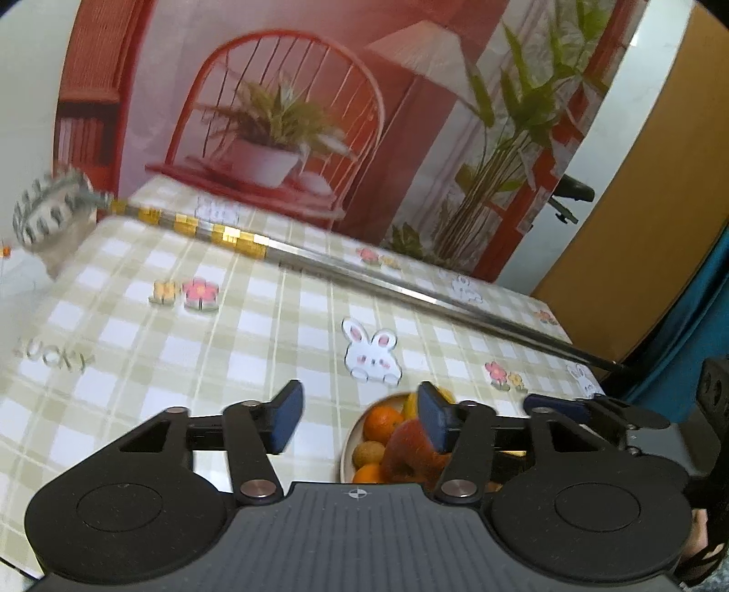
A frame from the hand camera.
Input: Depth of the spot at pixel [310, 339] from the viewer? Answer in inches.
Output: I'd say 14.5in.
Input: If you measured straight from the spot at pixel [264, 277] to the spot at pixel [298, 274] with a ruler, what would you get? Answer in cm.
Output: Approximately 5.1cm.
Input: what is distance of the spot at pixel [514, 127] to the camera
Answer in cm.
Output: About 66.2cm.
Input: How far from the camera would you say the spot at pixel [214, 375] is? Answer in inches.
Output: That's 11.1in.
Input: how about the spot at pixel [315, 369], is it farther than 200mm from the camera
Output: yes
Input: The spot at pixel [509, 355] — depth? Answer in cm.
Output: Roughly 51.6cm from the viewpoint.
